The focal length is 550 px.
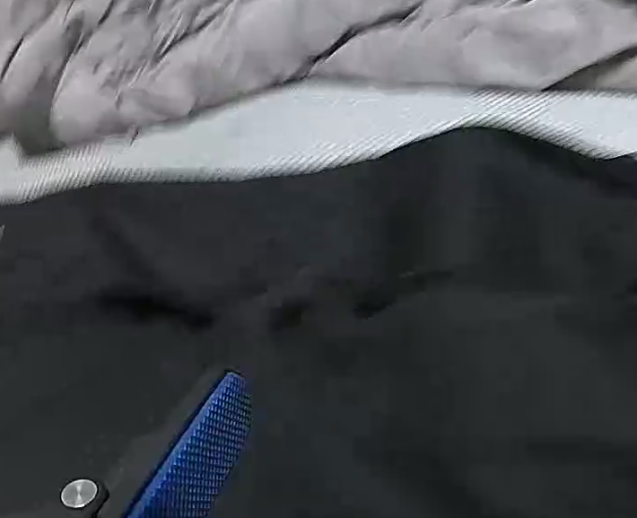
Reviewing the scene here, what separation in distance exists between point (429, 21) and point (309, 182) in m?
0.367

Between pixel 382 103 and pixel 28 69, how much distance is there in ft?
2.058

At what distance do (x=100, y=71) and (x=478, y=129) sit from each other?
59.2 cm

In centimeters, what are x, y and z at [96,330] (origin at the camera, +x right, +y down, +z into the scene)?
(-13.2, 4.3, 30.4)

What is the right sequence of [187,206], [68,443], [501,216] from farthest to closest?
1. [187,206]
2. [501,216]
3. [68,443]

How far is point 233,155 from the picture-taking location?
0.564 m

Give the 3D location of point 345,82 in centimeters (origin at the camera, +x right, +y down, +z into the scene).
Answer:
(3.0, -22.8, 69.2)

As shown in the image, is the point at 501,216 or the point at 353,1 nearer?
the point at 501,216

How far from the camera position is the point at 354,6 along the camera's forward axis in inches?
27.20

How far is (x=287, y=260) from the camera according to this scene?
1.071 ft

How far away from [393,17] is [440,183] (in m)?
0.428

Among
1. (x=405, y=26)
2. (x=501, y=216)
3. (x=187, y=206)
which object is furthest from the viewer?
(x=405, y=26)

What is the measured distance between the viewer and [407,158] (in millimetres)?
389

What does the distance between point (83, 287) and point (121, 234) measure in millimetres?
63

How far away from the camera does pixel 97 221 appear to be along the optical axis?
16.57 inches

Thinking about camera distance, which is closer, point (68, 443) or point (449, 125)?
point (68, 443)

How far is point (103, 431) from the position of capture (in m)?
0.239

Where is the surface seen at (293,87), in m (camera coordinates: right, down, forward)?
(-0.039, -0.226, 0.717)

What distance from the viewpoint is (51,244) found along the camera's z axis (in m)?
0.406

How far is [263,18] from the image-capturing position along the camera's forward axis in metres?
0.718

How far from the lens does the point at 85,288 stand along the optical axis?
13.53 inches

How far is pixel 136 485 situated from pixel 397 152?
351mm

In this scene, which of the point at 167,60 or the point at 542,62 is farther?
the point at 167,60
